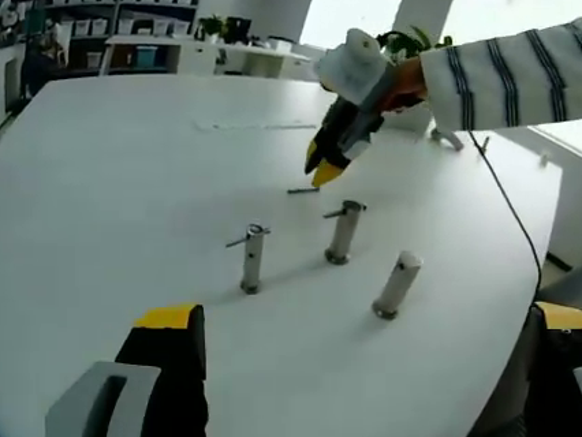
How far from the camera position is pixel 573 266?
58.25 inches

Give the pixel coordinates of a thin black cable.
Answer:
[506, 204]

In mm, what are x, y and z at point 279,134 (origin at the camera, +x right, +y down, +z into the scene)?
(-27, -170, 577)

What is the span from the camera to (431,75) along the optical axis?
0.760ft

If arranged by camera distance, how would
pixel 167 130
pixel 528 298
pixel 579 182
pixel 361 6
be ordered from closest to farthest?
pixel 528 298, pixel 167 130, pixel 579 182, pixel 361 6

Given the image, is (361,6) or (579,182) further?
(361,6)

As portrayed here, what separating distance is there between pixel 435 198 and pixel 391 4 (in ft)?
10.87

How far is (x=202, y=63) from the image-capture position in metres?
2.54

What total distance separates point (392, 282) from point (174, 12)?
5.38 m

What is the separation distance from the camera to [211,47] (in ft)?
8.18

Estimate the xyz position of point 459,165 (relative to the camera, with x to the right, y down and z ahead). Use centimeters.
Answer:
(44.8, -13.6, 66.9)

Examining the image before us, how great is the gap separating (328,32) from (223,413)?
4332 mm

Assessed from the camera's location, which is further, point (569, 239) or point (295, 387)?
point (569, 239)

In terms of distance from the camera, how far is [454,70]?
0.714 ft

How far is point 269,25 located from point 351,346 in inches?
225.65

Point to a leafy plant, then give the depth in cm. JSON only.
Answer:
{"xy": [410, 47], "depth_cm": 76.1}

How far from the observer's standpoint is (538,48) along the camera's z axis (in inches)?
6.24

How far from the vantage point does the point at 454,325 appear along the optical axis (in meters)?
0.23

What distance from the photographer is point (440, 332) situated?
0.22m
